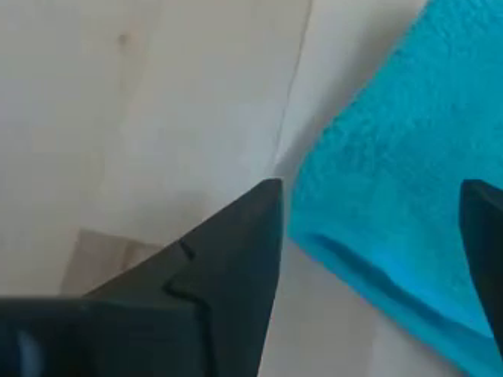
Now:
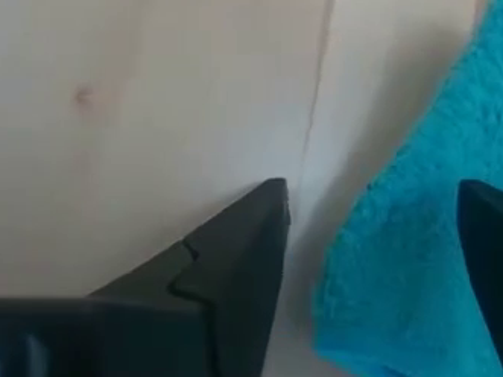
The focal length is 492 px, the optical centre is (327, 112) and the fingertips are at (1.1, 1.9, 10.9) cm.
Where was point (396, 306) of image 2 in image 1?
[350, 202]
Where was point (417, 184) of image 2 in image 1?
[372, 119]
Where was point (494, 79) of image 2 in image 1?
[435, 45]
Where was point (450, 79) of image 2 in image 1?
[401, 42]
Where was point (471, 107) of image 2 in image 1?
[416, 64]
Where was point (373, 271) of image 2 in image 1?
[336, 181]
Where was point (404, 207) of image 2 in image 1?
[362, 135]
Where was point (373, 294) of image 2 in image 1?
[333, 192]
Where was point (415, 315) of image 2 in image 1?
[365, 211]
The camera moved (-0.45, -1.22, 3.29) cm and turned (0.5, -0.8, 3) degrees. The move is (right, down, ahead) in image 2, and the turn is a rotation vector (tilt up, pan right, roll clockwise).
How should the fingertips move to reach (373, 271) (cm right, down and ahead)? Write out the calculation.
Match in image 1: (336, 181)
Lens distortion: small
With the camera's turn undone = (336, 181) rotated by (-0.5, 0.8, -3) degrees = (347, 185)
Shift in y = 185 - 271 = -86 px
Pixels from centre = 185 - 112 = 73 px
Depth = (focal length * move down - pixels from centre * move ahead) / shift = (492 * (-1.22) - 73 * 3.29) / (-86) = (-600.24 - 240.17) / (-86) = -840.41 / (-86) = 9.8 cm
Right of the camera = (x - centre x) * depth / focal length = (373 - 327) * 9.8 / 492 = 0.9 cm
Down from the camera = (y - centre y) * depth / focal length = (271 - 112) * 9.8 / 492 = 3.2 cm
Offset = (right, down, depth) - fingertips = (0.9, 3.2, 9.8) - (1.1, 1.9, 10.9) = (-0.2, 1.3, -1.1) cm
If I closed now, would that point be between the fingertips? yes
